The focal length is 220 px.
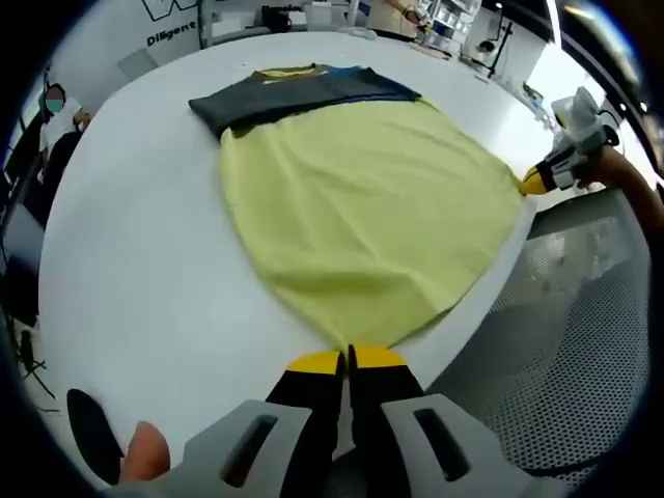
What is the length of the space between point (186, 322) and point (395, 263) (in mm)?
147

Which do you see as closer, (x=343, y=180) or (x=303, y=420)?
(x=303, y=420)

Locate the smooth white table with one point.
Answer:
(135,270)

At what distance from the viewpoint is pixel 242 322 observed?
0.386 ft

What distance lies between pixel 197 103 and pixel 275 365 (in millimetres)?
329

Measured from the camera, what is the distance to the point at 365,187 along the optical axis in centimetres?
17.9

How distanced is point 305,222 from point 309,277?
0.042 m

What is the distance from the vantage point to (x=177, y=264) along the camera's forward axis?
4.94 inches

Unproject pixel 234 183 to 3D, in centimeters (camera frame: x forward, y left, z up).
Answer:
(15.9, 8.3, 5.3)

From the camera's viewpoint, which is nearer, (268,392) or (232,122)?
(268,392)

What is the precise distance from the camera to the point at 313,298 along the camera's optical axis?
13.2 centimetres

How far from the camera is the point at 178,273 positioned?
0.403ft

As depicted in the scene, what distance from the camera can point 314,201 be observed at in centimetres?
16.4

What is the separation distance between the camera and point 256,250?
139 mm

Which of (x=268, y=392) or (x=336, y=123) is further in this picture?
(x=336, y=123)

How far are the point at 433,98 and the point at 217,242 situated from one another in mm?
448

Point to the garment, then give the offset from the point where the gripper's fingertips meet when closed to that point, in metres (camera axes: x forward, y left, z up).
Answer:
(362, 213), offset (0.042, -0.022, 0.078)

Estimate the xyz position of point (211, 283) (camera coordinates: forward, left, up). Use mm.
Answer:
(125, 82, -23)

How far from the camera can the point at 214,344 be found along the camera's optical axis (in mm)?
108
